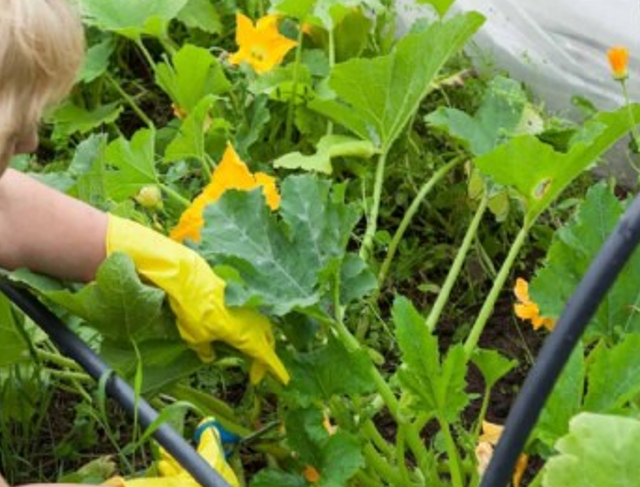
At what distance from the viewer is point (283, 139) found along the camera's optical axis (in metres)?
2.53

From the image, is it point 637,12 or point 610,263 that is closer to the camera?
point 610,263

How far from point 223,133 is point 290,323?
58 cm

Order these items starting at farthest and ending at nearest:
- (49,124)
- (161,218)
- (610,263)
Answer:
1. (49,124)
2. (161,218)
3. (610,263)

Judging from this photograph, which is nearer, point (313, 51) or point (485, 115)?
point (485, 115)

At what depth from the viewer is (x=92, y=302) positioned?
1779 mm

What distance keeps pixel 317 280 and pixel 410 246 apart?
683 mm

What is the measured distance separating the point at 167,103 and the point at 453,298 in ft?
2.46

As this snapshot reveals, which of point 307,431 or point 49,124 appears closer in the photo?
point 307,431

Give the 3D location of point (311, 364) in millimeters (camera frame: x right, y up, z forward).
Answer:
(-11, -155, 1817)

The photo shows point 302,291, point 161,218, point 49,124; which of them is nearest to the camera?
point 302,291

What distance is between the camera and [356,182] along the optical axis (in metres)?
2.44

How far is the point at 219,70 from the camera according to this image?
2.26 m

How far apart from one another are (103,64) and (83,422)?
750 mm

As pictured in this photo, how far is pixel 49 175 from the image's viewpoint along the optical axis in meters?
2.20

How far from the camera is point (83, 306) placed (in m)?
1.79

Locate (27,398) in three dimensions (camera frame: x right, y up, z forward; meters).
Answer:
(-0.44, -0.23, 2.11)

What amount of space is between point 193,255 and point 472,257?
71 centimetres

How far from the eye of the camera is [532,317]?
2.10m

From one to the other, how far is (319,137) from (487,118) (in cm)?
45

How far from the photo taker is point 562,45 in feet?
8.66

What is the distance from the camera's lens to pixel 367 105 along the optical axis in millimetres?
2093

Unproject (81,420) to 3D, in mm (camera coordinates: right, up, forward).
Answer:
(-364, -270, 2130)
